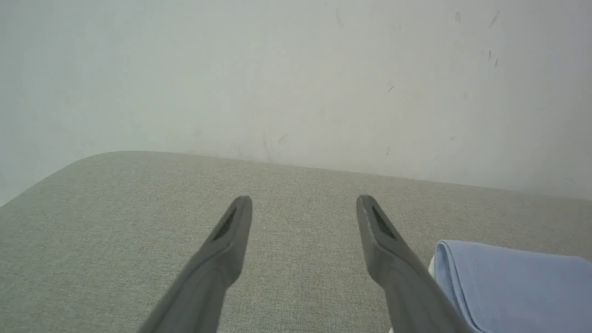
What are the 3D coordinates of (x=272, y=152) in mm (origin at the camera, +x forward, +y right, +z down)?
(613, -55, -31)

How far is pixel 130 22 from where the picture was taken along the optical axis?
1.674ft

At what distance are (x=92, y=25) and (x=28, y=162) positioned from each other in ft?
1.41

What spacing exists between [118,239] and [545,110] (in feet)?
2.43

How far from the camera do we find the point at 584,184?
56.2 centimetres

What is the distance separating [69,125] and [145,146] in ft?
0.59

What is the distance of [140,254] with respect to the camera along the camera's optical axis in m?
0.25

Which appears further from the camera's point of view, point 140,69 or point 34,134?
point 34,134

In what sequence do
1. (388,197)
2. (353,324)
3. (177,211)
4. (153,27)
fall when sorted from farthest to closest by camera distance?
(153,27) → (388,197) → (177,211) → (353,324)

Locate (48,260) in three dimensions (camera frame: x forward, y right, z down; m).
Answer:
(0.244, -0.221, 0.084)

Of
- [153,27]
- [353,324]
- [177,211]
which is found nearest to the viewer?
[353,324]

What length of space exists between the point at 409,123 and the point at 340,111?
148 millimetres

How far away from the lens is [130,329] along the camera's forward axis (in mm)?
192

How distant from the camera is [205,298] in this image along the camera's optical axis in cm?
6.6

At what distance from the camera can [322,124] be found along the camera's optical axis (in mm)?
569

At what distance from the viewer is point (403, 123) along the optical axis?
0.55m

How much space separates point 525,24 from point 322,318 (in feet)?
1.93

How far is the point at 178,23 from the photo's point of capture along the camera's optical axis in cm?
50.4

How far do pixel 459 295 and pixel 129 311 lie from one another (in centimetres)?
24.4

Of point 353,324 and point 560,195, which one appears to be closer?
point 353,324

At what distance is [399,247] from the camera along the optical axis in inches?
2.83

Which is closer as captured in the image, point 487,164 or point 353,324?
point 353,324

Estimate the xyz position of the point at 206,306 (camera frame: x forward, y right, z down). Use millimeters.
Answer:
(66, -22, 34)
